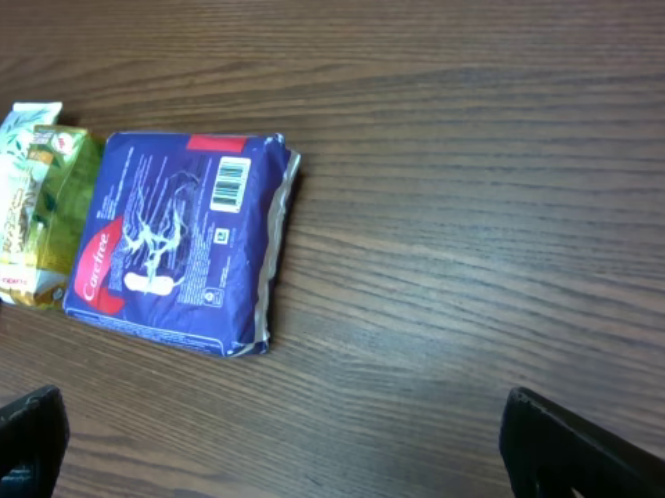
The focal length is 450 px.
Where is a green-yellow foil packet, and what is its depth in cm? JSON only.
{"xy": [53, 192], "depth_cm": 31.2}
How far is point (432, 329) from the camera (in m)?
0.258
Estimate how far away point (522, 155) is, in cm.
26.2
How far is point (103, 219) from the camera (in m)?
0.280
